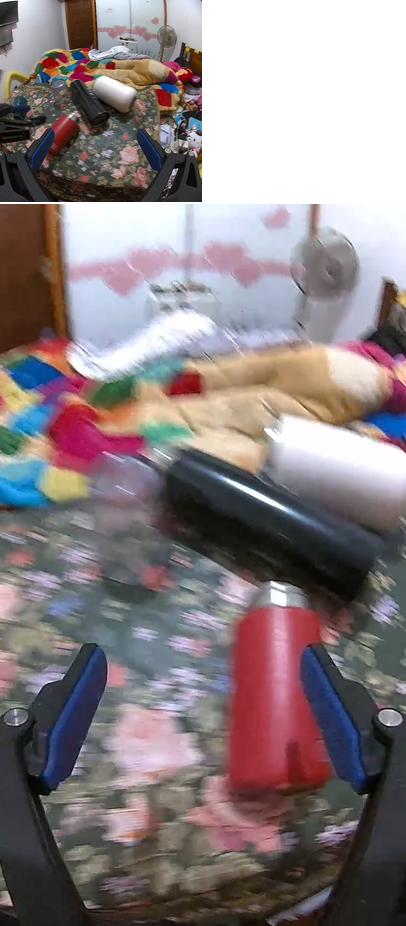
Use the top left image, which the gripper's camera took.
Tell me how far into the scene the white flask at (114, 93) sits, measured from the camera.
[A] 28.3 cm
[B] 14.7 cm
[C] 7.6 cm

A

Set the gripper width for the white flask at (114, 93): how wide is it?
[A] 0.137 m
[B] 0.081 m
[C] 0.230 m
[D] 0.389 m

B

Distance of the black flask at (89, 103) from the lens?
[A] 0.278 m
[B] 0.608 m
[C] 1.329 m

A

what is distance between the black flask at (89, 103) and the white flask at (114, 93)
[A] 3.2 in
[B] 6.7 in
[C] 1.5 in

A

